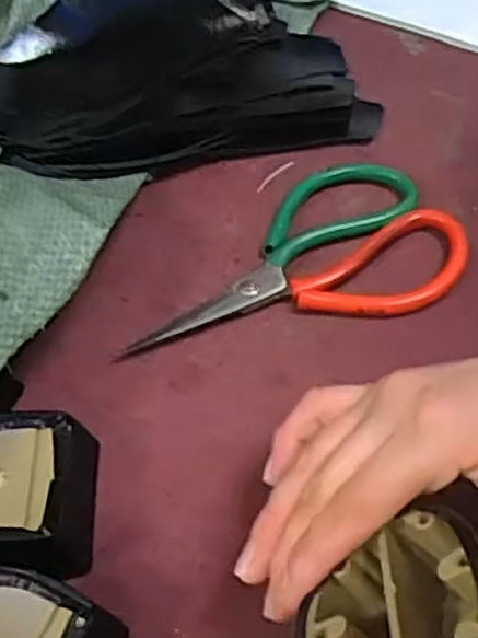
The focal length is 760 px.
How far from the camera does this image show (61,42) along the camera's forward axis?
52.2 cm

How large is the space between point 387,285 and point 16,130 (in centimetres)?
24.1

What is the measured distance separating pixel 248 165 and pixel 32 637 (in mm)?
295

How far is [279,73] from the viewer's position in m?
0.498

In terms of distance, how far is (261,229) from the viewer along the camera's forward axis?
0.443 m

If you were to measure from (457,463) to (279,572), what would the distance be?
73mm

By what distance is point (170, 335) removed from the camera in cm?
39.2

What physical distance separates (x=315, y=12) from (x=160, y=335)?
0.965 feet

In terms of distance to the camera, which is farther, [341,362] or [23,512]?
[341,362]

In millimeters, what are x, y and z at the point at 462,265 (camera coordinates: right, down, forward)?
(119, -29, 403)

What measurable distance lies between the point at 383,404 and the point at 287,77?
303 millimetres

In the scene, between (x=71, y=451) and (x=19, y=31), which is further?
(x=19, y=31)

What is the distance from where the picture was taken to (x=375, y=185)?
45.2 centimetres

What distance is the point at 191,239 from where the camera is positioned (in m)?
0.437

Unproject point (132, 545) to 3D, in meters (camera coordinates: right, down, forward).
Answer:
(-0.046, 0.099, 0.339)

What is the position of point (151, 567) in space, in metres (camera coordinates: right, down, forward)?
(-0.037, 0.106, 0.333)

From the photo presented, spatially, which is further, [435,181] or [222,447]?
[435,181]

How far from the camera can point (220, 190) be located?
0.462 meters

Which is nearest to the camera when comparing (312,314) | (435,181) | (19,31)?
(312,314)

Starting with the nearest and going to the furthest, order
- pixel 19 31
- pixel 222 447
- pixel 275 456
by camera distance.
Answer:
pixel 275 456, pixel 222 447, pixel 19 31

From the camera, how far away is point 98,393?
384 millimetres

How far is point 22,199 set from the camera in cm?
36.9

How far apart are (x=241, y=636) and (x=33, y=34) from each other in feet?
1.346
